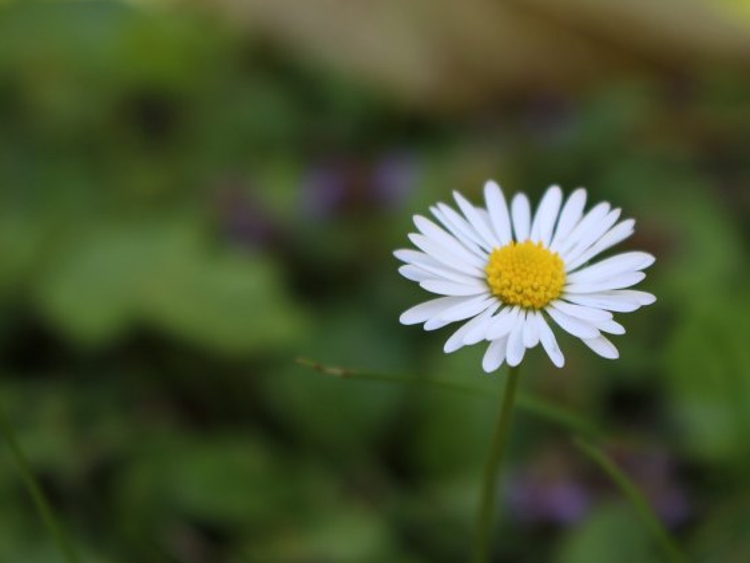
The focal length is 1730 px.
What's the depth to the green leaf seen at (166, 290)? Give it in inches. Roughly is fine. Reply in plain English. 9 inches from the camera.
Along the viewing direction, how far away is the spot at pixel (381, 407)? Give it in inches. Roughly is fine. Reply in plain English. Looks like 8 inches.
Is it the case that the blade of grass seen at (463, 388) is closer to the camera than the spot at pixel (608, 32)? Yes
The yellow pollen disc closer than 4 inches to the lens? No
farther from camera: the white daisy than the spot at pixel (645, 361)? No
